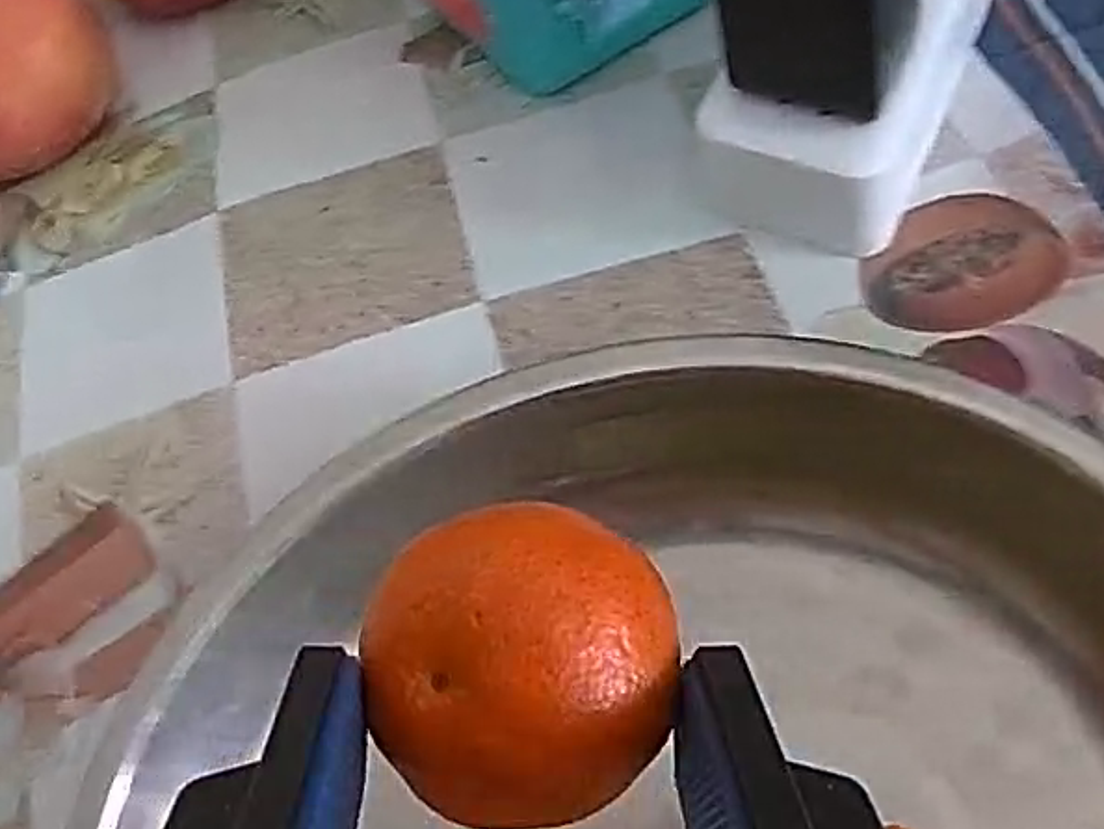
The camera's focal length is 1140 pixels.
<question>Against the small orange fruit seen at (517, 640) as a reference, what is the depth of the metal bowl seen at (972, 606) relative to the camera? Answer farther or closer.</question>
<answer>farther</answer>
<question>Horizontal direction for moving the small orange fruit seen at (517, 640) to the metal bowl seen at (972, 606)? (left/right)</question>
<answer>right</answer>
<question>Is a finger opening of 0.9 inches too small for the small orange fruit seen at (517, 640)?</question>
<answer>yes</answer>
